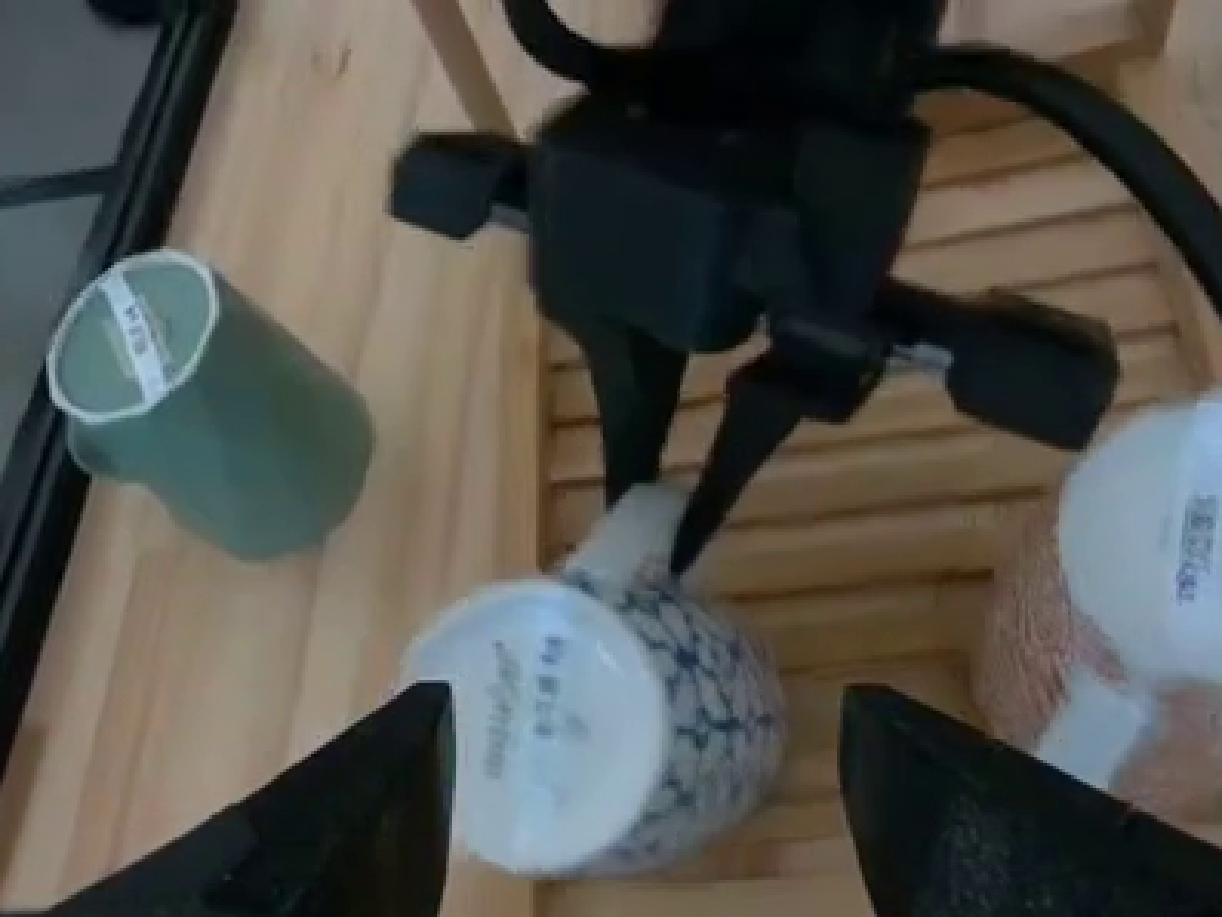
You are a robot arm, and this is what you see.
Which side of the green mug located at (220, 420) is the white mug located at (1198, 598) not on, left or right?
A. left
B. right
A
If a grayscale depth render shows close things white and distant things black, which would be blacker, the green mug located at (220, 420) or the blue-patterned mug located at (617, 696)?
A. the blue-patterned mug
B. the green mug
B
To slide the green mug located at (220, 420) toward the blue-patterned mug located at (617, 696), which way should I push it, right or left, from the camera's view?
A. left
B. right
B
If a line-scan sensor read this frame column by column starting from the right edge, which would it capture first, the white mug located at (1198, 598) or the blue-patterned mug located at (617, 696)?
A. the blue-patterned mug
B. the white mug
B
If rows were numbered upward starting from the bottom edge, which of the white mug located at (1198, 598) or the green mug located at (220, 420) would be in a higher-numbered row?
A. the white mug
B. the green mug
B
